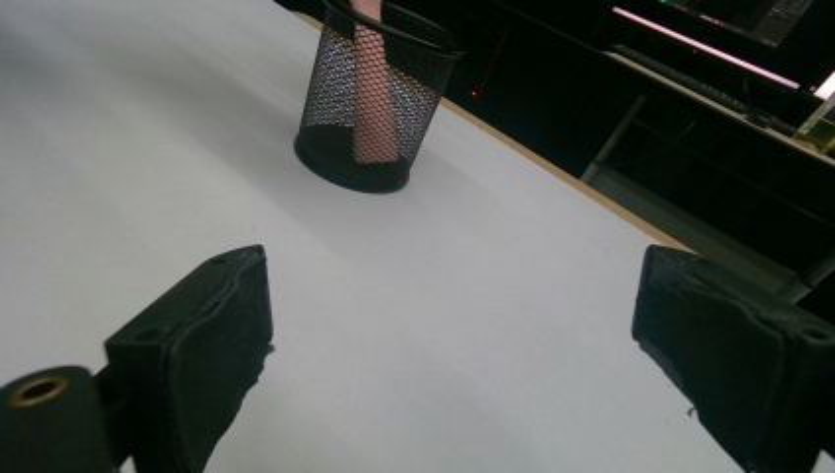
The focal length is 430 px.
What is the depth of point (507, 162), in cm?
42.0
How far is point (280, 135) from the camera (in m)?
0.297
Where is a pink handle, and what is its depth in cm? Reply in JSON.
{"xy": [371, 109], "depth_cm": 24.7}
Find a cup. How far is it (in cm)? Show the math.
Location: (337, 89)
Edges: (314, 73), (430, 122)
Apparent span = √((430 − 314)² + (122 − 73)²) = 126 px
Actual span ≈ 7.5 cm
Distance from the camera = focal length × actual span / apparent span = 430 × 7.5 / 126 = 25.6 cm
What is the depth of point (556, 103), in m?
1.642
